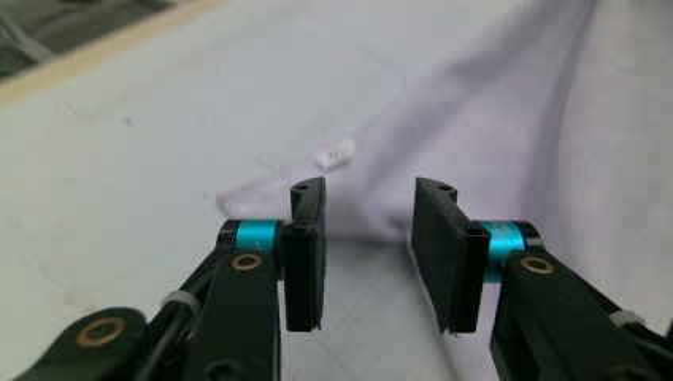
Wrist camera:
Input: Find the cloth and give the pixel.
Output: (515, 119)
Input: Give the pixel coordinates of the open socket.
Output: I can't spot any open socket.
